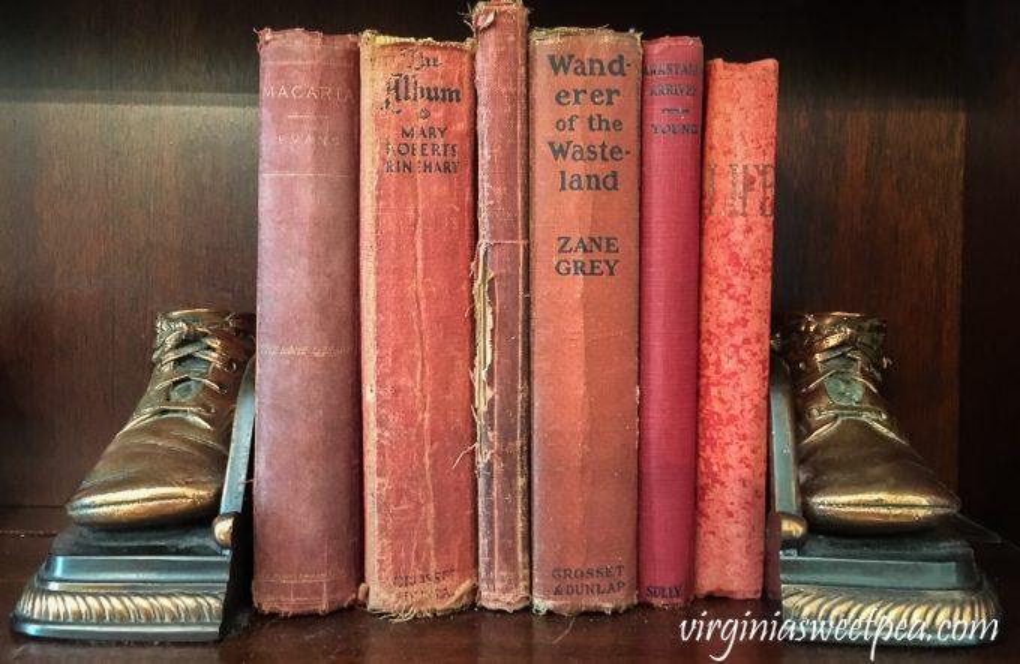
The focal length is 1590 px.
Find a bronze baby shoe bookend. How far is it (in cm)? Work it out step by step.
Position in the image: (164, 504)
Opposite edges: (107, 639), (239, 315)
Size in the image = √((239 - 107)² + (639 - 315)²) = 350 px
Physical size ≈ 11.6 cm
Distance = focal length × physical size / size in the image = 1590 × 11.6 / 350 = 52.7 cm
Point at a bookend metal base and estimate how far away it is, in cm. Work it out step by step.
Position in the image: (867, 567)
Opposite edges: (771, 492), (972, 645)
Size in the image = √((972 - 771)² + (645 - 492)²) = 253 px
Physical size ≈ 8.2 cm
Distance = focal length × physical size / size in the image = 1590 × 8.2 / 253 = 51.5 cm
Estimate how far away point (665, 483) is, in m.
0.539
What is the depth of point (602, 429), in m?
0.529
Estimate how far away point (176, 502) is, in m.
0.523
